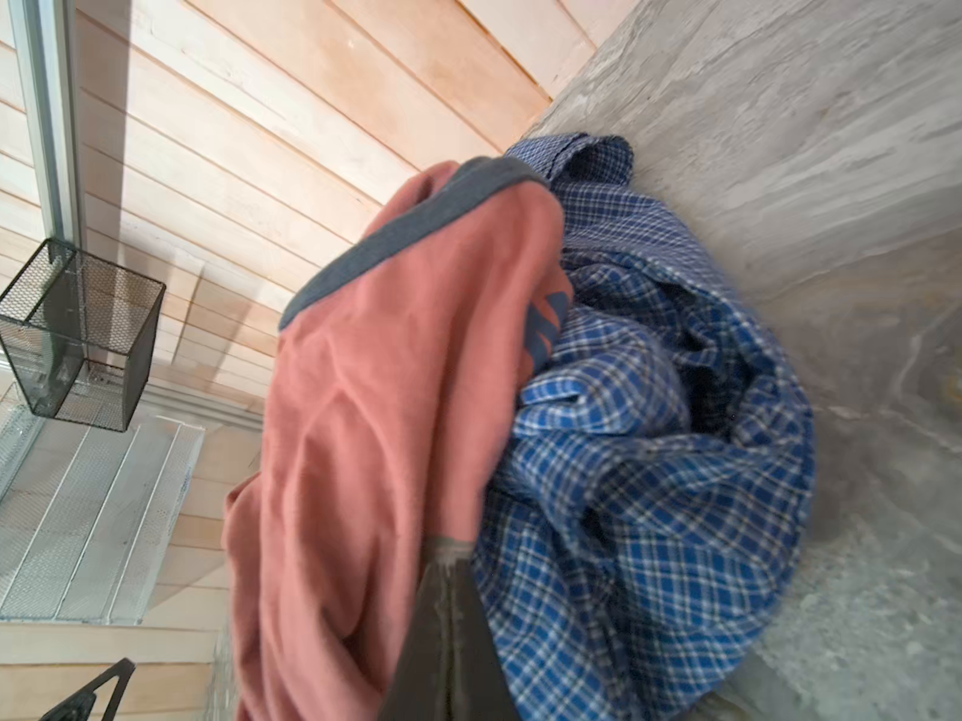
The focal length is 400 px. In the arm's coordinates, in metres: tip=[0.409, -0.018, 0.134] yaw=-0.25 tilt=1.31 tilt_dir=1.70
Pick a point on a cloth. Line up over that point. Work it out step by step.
Cloth: pixel (648, 497)
Going straight down, the gripper lands at: (637, 607)
Error right in the image ≈ 0.026 m
Error up in the image ≈ 0.021 m
Image right, in the arm's axes = (cos(yaw), sin(yaw)) = (cos(-0.25), sin(-0.25)) = (0.969, -0.247)
Image up, in the arm's axes = (-sin(yaw), cos(yaw)) = (0.247, 0.969)
Move = error right * image right + error up * image up = 0.026 * (0.969, -0.247) + 0.021 * (0.247, 0.969) = (0.030, 0.014) m
Target = tip + move = (0.409, -0.018) + (0.030, 0.014) = (0.439, -0.004) m
Distance to move = sqrt(0.030^2 + 0.014^2) = 0.033 m
Lined up to begin with (within 0.02 m)? 0.033 >= 0.02, so no
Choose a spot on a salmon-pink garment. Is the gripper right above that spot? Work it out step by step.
Salmon-pink garment: pixel (411, 326)
Going straight down, the gripper lands at: (637, 607)
Error right in the image ≈ 0.003 m
Error up in the image ≈ 0.065 m
Image right, in the arm's axes = (cos(yaw), sin(yaw)) = (cos(-0.25), sin(-0.25)) = (0.969, -0.247)
Image up, in the arm's axes = (-sin(yaw), cos(yaw)) = (0.247, 0.969)
Move = error right * image right + error up * image up = 0.003 * (0.969, -0.247) + 0.065 * (0.247, 0.969) = (0.019, 0.062) m
Target = tip + move = (0.409, -0.018) + (0.019, 0.062) = (0.428, 0.044) m
Distance to move = sqrt(0.019^2 + 0.062^2) = 0.065 m
Lined up (within 0.02 m)? 0.065 >= 0.02, so no
